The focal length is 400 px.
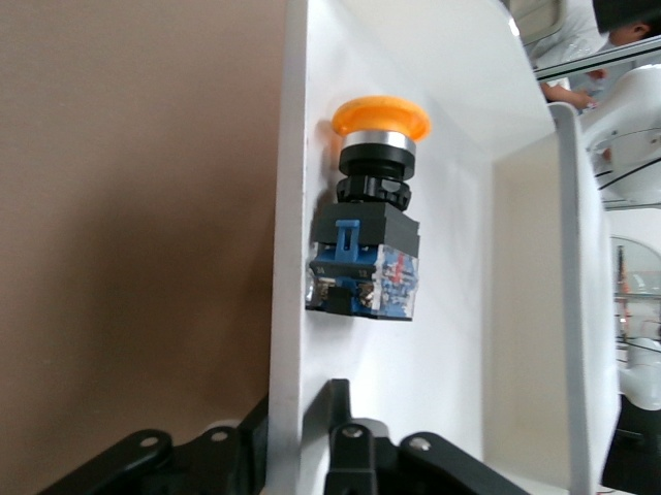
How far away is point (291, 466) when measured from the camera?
0.120 m

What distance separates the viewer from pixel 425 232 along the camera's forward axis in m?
0.246

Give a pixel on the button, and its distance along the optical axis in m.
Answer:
(373, 226), 0.150 m

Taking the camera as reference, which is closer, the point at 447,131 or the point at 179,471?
the point at 179,471

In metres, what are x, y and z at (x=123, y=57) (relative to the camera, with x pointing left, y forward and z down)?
(0.167, 0.315, -0.155)

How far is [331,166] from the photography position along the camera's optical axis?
0.598ft

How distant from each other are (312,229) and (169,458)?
9.5 centimetres

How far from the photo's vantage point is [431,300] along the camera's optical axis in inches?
9.78

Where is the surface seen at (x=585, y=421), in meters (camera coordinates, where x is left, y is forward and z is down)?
(-0.161, 0.254, 0.108)

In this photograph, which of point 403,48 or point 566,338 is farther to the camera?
point 566,338

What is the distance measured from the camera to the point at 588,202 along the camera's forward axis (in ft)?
1.005

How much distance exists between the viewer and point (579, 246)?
0.270m

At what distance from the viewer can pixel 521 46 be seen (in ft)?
0.708

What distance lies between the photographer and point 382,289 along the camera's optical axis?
148mm

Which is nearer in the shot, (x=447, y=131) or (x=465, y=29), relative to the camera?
(x=465, y=29)

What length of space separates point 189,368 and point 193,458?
10.60 inches

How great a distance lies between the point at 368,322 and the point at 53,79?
274 mm

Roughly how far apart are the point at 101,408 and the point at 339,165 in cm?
26.2
